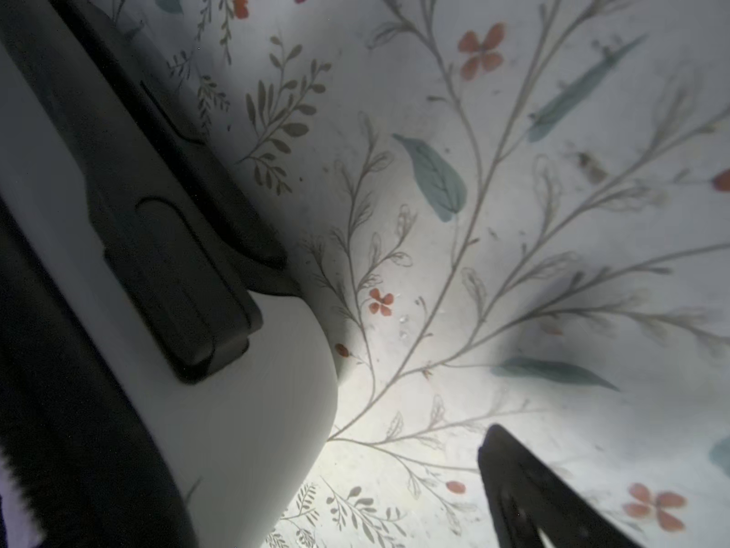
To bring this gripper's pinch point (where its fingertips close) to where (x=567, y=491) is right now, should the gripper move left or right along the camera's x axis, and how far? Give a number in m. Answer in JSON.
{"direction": "right", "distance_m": 0.053}

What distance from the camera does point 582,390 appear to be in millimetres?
104

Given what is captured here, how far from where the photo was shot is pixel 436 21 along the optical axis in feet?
0.32

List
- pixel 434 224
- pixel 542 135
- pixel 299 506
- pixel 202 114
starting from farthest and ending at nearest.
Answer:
pixel 299 506
pixel 202 114
pixel 434 224
pixel 542 135

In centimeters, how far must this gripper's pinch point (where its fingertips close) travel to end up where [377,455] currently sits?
6.9

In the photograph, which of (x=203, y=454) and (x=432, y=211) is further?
(x=432, y=211)

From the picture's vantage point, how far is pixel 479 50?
0.311 ft

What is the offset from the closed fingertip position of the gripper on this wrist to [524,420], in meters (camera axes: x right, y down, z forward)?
(0.065, 0.000, 0.020)

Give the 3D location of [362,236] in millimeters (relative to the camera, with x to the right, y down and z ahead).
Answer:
(-2, -15, 129)

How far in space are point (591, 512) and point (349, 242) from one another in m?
0.10

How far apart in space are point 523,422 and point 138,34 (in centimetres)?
26.4

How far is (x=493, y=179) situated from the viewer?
102 millimetres

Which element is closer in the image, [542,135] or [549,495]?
[549,495]

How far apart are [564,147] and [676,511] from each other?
10.7 cm

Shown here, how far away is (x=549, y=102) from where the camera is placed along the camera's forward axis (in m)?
0.09

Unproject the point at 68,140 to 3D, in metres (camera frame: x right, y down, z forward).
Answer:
(-0.083, -0.035, 0.079)

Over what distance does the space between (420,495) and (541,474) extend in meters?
0.09

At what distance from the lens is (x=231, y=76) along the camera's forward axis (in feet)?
0.46

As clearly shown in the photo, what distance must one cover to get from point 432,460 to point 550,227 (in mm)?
102

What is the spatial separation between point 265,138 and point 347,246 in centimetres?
6.2

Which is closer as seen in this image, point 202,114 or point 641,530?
point 641,530

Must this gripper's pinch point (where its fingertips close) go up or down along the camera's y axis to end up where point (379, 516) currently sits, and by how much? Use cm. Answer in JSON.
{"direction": "down", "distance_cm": 6.8}

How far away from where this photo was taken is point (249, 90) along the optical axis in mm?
138

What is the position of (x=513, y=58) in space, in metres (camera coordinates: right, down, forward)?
(0.043, -0.059, 0.092)

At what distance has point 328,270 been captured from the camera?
14.1cm

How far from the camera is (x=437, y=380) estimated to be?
0.419 ft

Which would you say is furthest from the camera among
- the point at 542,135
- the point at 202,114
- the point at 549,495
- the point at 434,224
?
the point at 202,114
